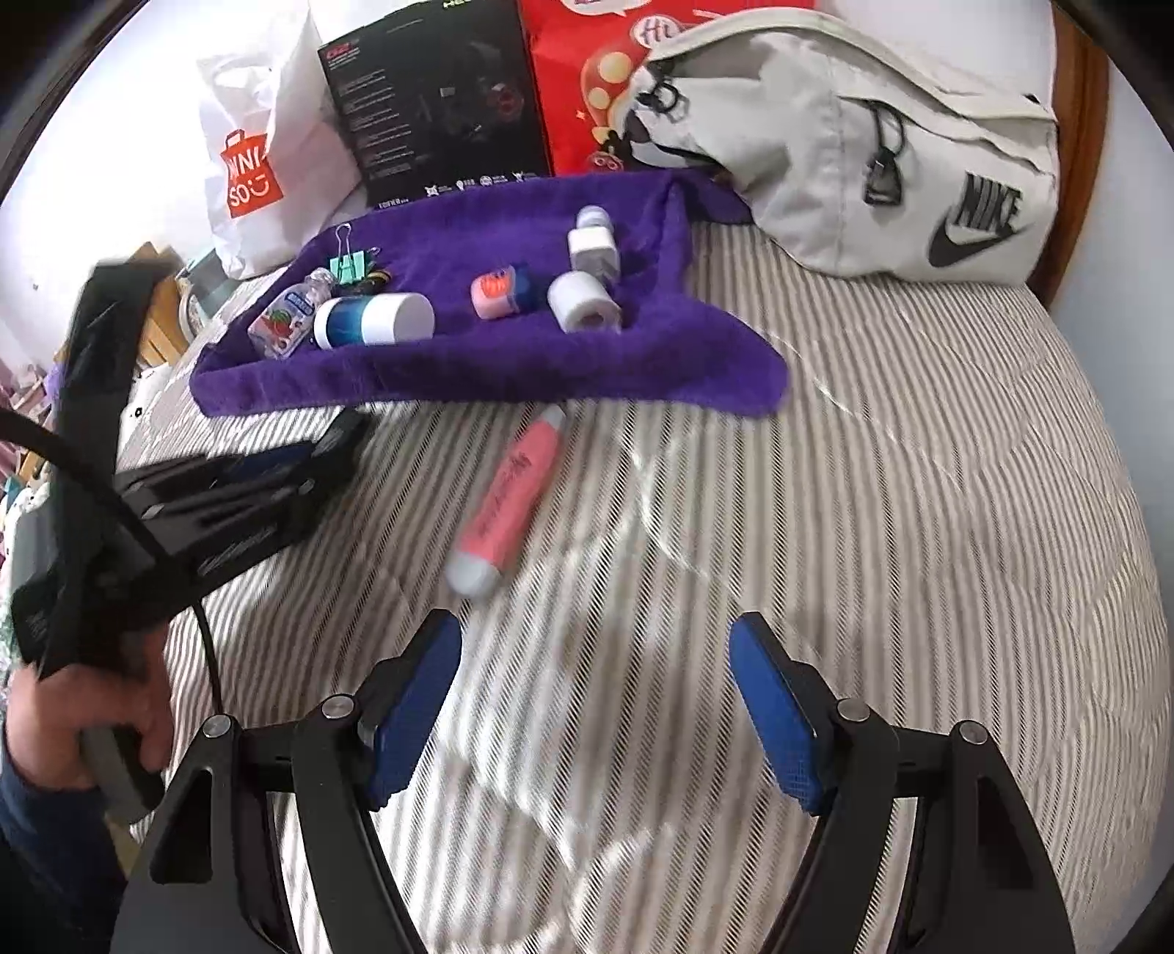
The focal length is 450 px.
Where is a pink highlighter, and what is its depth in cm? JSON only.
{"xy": [491, 541], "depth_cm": 16.0}
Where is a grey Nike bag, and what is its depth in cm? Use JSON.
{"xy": [870, 157], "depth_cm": 16.1}
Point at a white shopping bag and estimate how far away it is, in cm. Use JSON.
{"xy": [283, 170], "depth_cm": 27.7}
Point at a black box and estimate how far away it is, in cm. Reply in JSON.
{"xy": [425, 130], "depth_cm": 30.2}
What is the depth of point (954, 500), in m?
0.155
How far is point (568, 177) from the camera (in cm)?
27.8
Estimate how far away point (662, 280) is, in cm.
19.6
